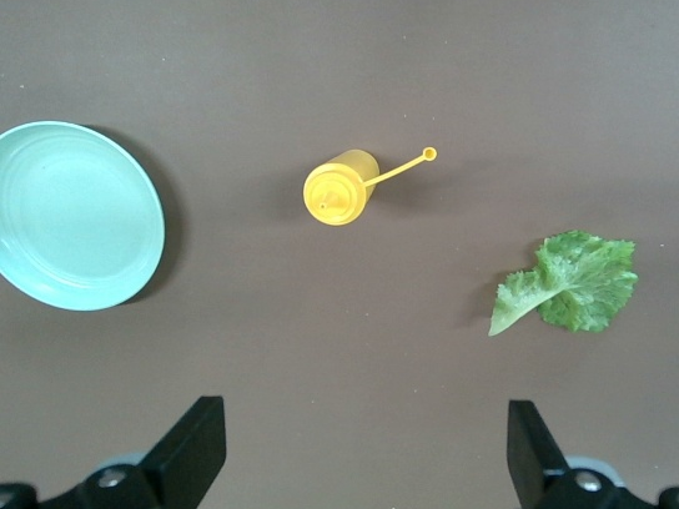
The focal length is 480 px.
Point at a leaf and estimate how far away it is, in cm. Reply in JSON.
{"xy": [581, 282], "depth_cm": 50.2}
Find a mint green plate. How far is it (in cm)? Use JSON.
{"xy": [81, 215], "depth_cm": 50.5}
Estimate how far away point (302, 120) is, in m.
0.483
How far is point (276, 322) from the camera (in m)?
0.540
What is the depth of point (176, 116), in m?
0.484
